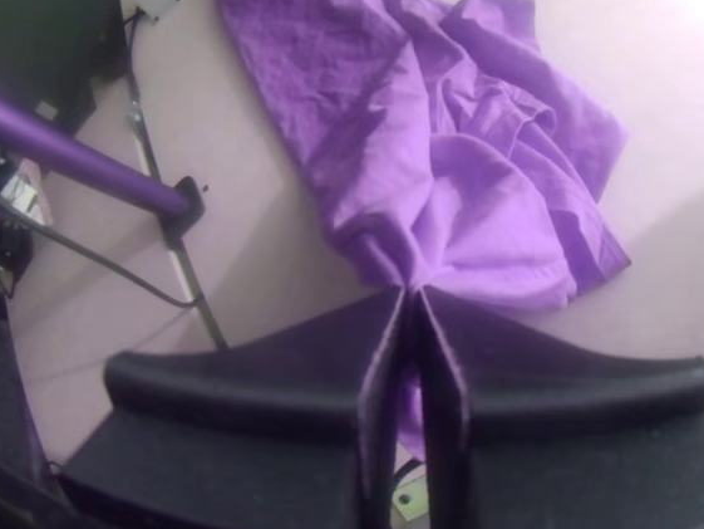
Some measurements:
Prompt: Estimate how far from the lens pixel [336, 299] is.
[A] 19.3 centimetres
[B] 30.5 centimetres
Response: B

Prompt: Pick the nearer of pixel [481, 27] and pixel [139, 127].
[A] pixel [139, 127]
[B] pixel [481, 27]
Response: B

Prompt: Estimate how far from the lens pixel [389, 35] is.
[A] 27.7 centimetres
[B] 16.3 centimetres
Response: A

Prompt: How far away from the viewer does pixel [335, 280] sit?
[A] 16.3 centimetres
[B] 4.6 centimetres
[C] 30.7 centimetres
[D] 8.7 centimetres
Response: C

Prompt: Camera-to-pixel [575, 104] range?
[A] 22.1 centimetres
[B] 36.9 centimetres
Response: A

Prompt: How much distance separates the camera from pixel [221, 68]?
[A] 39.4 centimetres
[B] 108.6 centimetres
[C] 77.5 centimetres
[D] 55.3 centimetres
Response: A

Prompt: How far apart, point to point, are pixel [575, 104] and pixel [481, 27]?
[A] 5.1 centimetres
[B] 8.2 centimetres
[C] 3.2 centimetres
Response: B

